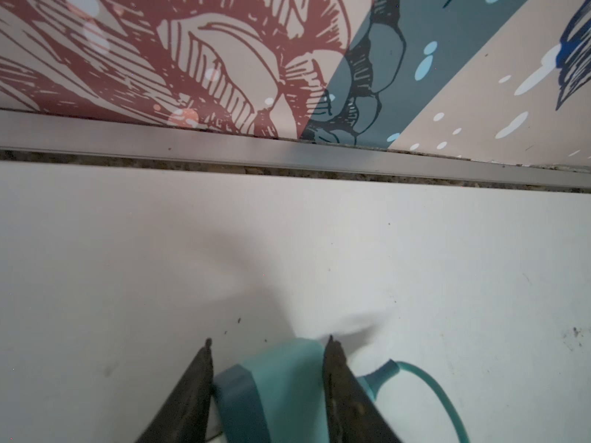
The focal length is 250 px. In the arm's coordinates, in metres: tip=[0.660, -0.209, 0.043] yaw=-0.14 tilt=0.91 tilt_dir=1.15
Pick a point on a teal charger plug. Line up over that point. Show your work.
Teal charger plug: at (282, 387)
Where the gripper would land: (264, 360)
Error right in the image ≈ 0.005 m
Error up in the image ≈ -0.007 m
Image right, in the arm's axes = (cos(yaw), sin(yaw)) = (cos(-0.14), sin(-0.14)) = (0.990, -0.140)
Image up, in the arm's axes = (-sin(yaw), cos(yaw)) = (0.140, 0.990)
Move = error right × image right + error up × image up = 0.005 × (0.990, -0.140) + (-0.007) × (0.140, 0.990) = (0.004, -0.008) m
New position = tip + move = (0.660, -0.209) + (0.004, -0.008) = (0.664, -0.217) m
Distance to move = √(0.004² + (-0.008)²) = 0.009 m
Lined up already (within 0.02 m)? 0.009 < 0.02, so yes
